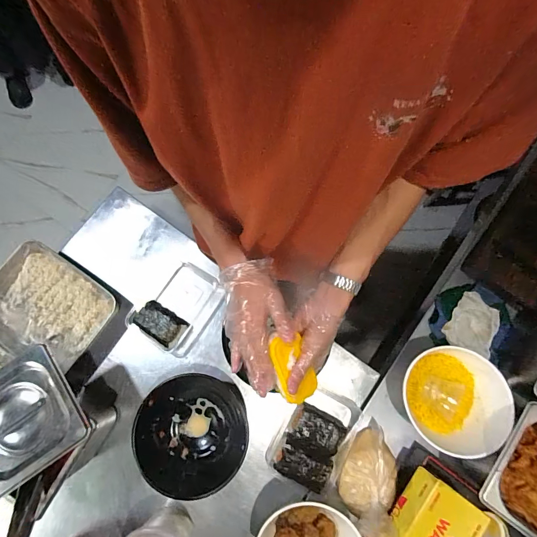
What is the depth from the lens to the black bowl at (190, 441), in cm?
60.7
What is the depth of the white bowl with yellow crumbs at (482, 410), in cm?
59.3
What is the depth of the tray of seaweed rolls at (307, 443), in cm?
61.9
